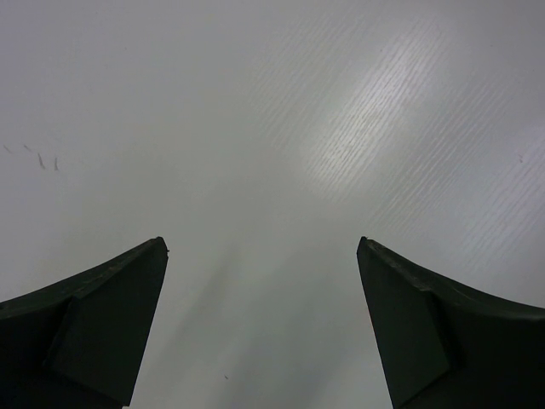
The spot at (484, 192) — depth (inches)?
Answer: 10.6
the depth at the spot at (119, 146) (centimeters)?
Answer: 31.6
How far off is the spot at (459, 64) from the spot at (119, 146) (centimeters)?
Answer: 31.0
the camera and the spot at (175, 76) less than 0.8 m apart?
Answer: Yes
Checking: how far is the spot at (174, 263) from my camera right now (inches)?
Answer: 12.1
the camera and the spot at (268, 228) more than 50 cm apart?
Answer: No
